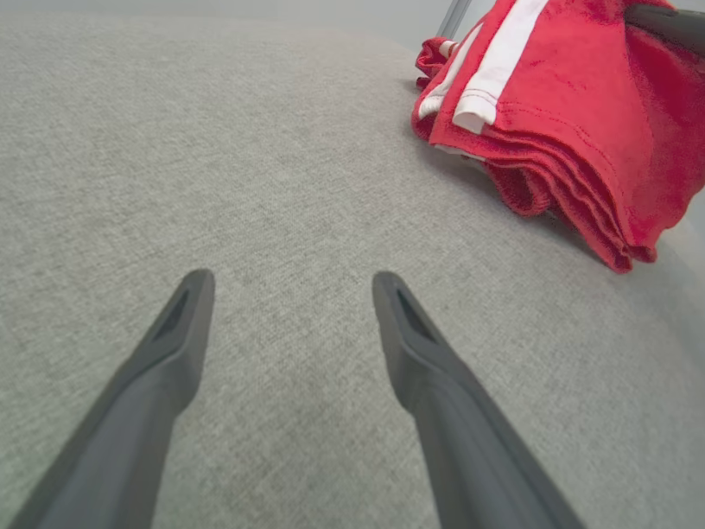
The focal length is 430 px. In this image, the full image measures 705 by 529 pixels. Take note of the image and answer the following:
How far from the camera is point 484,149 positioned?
0.764 feet

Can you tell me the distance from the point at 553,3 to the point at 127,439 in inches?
12.14

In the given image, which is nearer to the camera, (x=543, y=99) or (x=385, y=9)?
(x=543, y=99)

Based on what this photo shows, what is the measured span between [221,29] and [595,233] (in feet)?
0.873

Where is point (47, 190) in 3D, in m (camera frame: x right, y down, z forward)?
(-0.100, -0.024, 0.128)

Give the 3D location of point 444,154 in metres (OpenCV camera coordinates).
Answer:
(0.055, -0.066, 0.259)

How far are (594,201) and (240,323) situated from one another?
198 mm

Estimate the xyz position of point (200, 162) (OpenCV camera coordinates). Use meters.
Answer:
(-0.061, -0.041, 0.166)

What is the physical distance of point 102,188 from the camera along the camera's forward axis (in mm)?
138

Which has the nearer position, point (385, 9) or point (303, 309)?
point (303, 309)

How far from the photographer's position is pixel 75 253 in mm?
117

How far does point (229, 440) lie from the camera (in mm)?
101

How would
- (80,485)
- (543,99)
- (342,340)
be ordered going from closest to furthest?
1. (80,485)
2. (342,340)
3. (543,99)

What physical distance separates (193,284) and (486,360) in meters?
0.107

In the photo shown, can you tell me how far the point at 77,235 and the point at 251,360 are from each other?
6.6 cm

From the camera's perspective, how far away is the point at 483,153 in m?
0.232

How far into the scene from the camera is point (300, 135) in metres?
0.210

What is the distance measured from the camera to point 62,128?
0.498 ft

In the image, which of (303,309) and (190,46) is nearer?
(303,309)

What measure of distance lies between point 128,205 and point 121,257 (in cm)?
2.4

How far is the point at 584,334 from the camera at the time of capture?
191 millimetres

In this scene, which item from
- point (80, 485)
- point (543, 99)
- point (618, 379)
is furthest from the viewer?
point (543, 99)

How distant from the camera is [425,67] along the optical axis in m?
0.342
